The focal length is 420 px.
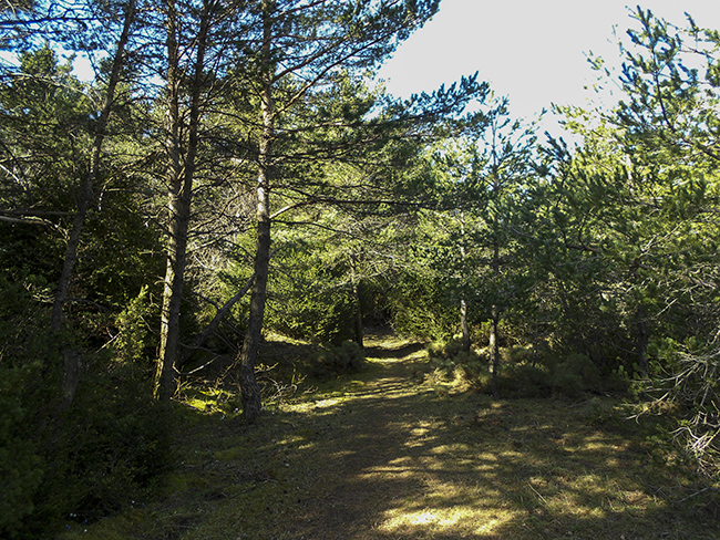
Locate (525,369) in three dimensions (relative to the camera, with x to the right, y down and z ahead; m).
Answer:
(4.09, 2.45, 10.38)

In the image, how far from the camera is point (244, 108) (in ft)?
27.9

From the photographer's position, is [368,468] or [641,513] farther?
[368,468]

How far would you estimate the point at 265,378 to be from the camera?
12312 millimetres

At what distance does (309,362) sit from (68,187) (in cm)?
841

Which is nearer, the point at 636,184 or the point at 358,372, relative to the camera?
the point at 636,184

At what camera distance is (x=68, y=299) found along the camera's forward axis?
212 inches

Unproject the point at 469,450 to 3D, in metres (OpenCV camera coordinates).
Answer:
(1.72, 2.86, 6.64)

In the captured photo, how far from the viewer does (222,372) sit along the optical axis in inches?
439

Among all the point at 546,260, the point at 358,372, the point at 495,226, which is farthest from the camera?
the point at 358,372

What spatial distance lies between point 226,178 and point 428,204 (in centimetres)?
398

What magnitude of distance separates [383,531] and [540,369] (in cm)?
728

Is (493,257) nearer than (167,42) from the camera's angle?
No

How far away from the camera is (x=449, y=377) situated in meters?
12.3

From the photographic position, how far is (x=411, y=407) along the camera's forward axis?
9922 millimetres

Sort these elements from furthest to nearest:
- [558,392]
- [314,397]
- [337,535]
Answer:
1. [314,397]
2. [558,392]
3. [337,535]

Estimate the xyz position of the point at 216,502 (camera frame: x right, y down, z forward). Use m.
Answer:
(-1.72, 2.80, 5.04)

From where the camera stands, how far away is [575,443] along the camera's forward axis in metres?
6.68

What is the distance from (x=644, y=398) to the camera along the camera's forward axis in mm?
7062

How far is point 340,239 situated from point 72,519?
11.9 metres

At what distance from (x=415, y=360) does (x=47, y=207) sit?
557 inches

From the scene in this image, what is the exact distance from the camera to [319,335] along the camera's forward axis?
49.1 feet

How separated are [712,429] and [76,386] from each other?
6.85m
